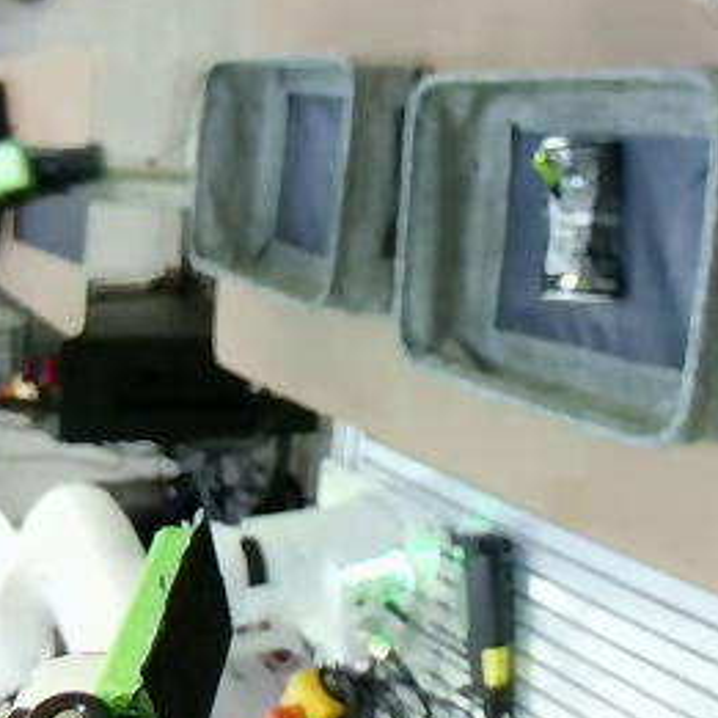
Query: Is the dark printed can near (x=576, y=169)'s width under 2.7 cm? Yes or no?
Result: No
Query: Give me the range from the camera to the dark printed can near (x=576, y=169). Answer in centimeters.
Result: 67.7 cm
